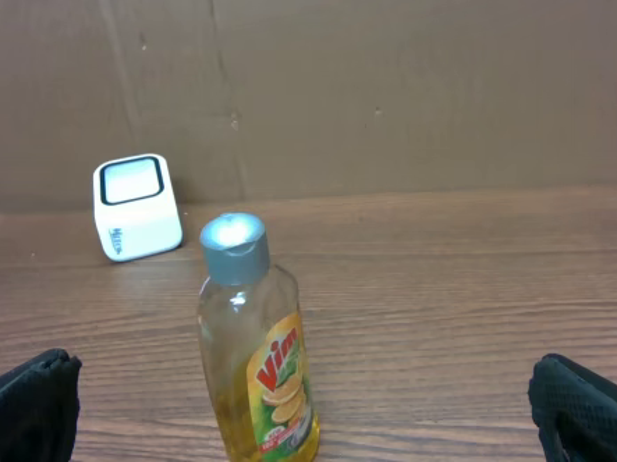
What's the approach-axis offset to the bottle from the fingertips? 11 centimeters
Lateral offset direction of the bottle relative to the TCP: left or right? Left
